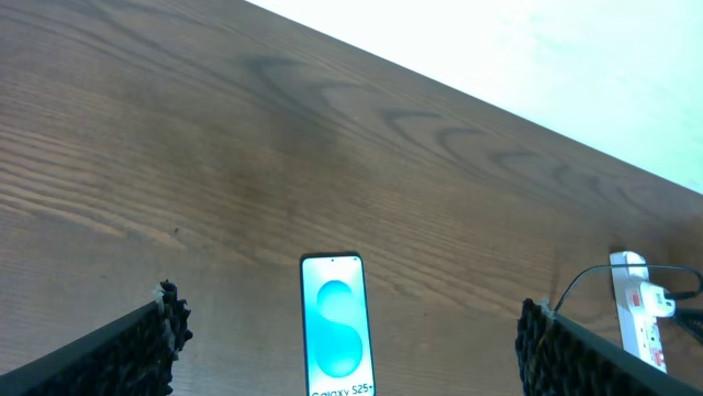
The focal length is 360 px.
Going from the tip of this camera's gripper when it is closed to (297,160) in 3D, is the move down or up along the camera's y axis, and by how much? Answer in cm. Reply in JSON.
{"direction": "up", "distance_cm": 8.1}

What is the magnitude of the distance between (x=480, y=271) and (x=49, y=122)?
53.7 cm

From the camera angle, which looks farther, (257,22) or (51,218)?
(257,22)

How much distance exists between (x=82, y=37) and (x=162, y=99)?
0.108 m

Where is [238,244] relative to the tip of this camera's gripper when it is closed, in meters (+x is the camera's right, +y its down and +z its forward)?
(-0.126, 0.017, 0.296)

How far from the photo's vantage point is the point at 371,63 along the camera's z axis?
1.787 ft

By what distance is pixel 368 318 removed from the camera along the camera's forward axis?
0.418 metres

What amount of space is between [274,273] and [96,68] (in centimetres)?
30.2

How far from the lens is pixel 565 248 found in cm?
57.5

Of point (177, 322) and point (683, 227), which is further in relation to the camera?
point (683, 227)

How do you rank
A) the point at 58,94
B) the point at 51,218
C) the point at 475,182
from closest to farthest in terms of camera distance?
the point at 51,218 < the point at 58,94 < the point at 475,182

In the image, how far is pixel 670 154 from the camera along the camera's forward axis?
681mm

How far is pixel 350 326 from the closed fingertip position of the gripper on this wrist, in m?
0.323

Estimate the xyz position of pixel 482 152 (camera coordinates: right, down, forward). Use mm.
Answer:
(206, -74, 573)

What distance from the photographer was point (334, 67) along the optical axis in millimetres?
516

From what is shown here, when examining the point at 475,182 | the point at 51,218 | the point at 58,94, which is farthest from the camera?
the point at 475,182

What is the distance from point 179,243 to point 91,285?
8.2 cm

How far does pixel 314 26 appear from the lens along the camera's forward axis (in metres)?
0.521

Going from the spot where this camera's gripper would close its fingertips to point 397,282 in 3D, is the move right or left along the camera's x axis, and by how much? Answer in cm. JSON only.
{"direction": "right", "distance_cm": 5.4}

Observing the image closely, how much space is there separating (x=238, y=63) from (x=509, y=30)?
364 mm

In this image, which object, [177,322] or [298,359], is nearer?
[177,322]

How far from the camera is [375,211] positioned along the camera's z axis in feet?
1.531

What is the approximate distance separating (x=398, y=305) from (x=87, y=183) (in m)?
0.363

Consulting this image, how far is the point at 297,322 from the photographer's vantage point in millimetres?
387

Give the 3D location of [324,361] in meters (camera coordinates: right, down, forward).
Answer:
(-0.032, 0.173, 0.378)

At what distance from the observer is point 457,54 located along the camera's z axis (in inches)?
20.86

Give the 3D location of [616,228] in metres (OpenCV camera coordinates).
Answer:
(0.476, 0.055, 0.641)
